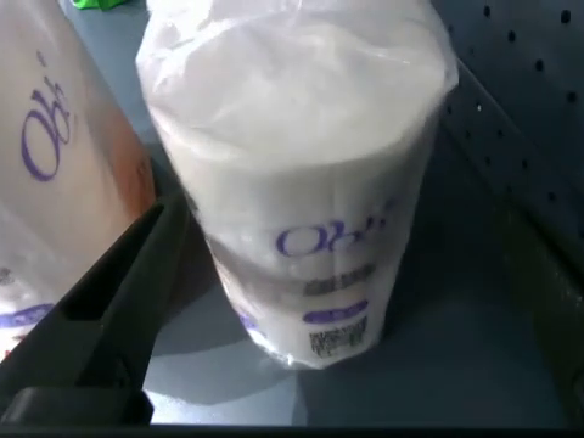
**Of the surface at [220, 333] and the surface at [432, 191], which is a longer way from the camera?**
The surface at [432, 191]

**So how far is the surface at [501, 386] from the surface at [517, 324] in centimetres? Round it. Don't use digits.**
Three centimetres

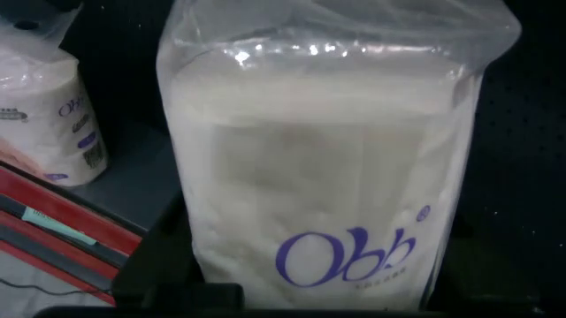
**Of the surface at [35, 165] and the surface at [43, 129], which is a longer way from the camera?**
The surface at [35, 165]

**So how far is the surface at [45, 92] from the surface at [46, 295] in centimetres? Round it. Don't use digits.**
One hundred eight centimetres

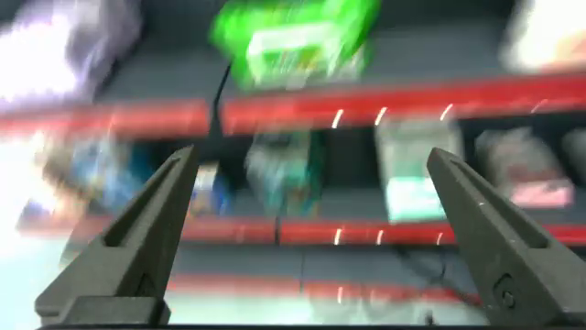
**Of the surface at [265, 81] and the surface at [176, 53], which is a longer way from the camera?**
The surface at [176, 53]

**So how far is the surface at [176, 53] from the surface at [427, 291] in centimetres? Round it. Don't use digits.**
Ninety-six centimetres

